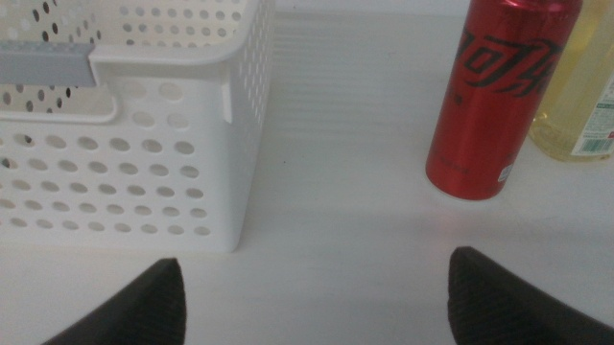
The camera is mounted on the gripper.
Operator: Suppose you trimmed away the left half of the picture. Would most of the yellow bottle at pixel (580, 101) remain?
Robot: Yes
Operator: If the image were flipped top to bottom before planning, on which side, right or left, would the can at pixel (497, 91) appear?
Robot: Right
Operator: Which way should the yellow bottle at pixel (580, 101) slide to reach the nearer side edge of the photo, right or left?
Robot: Right
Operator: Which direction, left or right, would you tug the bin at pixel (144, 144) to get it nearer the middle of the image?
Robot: Right
